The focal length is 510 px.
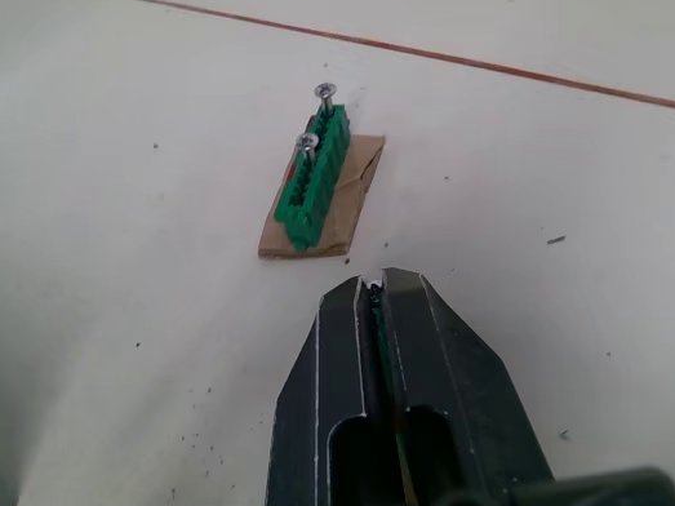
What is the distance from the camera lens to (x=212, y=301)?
5.19 inches

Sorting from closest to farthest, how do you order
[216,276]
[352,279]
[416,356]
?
1. [416,356]
2. [352,279]
3. [216,276]

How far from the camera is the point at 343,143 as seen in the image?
0.150 m

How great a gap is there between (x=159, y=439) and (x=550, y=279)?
95 millimetres

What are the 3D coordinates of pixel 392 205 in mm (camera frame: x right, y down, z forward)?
(14, -12, 133)

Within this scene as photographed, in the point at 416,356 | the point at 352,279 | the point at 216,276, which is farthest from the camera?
the point at 216,276

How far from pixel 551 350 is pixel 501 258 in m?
0.025

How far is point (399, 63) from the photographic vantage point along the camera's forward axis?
16.8 centimetres

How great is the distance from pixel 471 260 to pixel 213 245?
7.0 centimetres

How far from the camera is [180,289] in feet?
0.446

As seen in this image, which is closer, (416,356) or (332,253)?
(416,356)

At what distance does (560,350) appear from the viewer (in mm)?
103

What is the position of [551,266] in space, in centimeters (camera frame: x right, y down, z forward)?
(4.9, 0.3, 11.5)

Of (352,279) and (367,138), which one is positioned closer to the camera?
(352,279)

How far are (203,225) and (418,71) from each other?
3.29 inches

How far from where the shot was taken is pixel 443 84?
15.7 cm

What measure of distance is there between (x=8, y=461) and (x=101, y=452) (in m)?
0.024

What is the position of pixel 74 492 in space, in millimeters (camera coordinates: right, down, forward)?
(-59, 54, 111)

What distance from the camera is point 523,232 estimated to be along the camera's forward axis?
0.121 metres

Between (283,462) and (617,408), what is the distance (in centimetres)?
6.7

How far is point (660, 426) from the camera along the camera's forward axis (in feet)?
0.301

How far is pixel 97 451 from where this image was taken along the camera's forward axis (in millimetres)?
115

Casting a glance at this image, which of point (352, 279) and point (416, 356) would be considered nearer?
point (416, 356)
